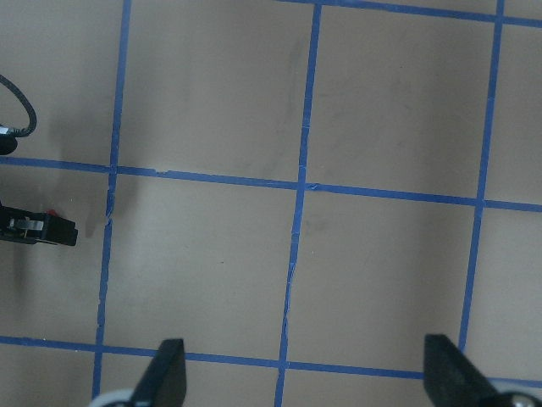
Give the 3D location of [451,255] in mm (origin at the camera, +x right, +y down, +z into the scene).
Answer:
(237, 67, 518)

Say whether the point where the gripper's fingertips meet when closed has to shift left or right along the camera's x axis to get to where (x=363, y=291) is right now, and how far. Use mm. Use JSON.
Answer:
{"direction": "right", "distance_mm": 109}

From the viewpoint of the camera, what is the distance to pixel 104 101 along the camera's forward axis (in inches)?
19.77

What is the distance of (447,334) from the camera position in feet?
1.719

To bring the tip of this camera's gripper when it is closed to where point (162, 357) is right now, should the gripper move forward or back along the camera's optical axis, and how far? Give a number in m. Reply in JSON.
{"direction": "back", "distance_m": 0.030}

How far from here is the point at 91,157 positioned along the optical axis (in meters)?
0.506

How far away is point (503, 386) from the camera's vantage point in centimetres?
52.8

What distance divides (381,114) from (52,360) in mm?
541

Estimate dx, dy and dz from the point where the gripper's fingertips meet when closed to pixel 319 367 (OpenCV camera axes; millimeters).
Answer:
(51, 159, 364)

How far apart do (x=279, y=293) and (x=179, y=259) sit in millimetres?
139

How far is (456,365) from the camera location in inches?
4.73

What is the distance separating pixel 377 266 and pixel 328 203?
106 millimetres

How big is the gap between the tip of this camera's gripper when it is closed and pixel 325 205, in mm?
362

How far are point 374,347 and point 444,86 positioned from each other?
0.353 metres

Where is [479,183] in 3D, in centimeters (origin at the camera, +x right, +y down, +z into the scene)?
(27.2, -2.8, 51.3)

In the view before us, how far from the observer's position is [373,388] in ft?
1.729

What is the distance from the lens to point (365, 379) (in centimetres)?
52.6

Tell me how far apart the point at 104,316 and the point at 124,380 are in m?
0.090

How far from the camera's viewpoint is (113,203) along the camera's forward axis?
50.9 centimetres

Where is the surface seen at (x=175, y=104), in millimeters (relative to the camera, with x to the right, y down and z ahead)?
(-123, -129, 504)

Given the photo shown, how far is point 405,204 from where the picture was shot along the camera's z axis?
51.4 centimetres

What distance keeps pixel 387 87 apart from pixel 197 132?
0.251m
